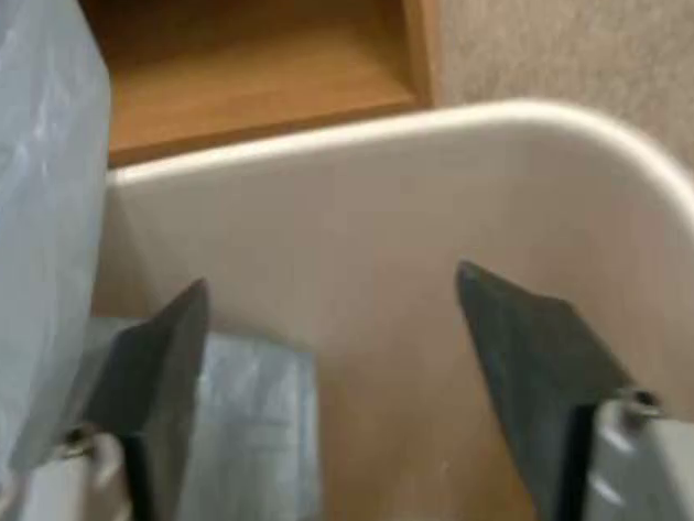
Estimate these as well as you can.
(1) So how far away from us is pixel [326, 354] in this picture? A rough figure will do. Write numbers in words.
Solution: Twenty-eight centimetres
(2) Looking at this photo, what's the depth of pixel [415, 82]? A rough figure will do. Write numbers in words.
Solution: Forty-five centimetres
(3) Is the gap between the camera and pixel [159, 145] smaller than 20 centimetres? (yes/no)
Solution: No
